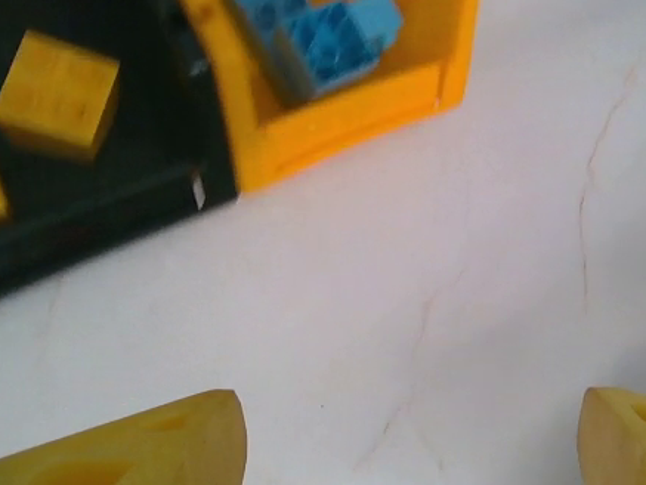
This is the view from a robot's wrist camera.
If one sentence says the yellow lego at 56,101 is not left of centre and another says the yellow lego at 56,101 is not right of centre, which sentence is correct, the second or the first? The second
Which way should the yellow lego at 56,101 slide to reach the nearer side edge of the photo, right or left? Left
